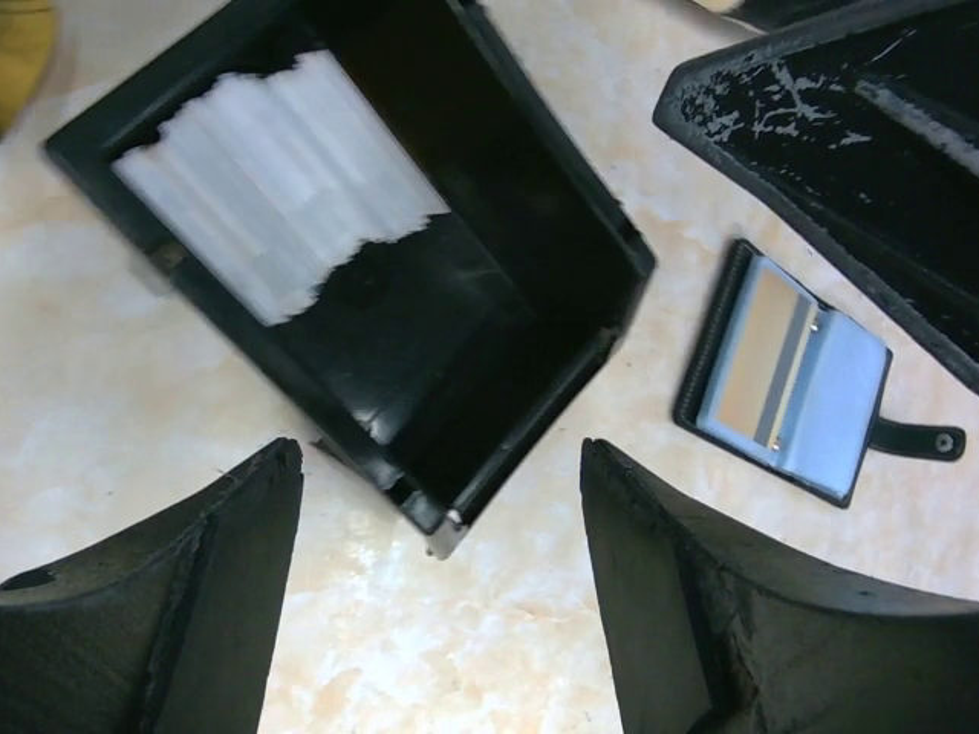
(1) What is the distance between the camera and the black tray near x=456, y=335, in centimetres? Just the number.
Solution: 28.0
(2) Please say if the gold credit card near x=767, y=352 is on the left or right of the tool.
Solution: right
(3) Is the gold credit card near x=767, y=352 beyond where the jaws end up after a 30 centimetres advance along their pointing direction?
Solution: No.
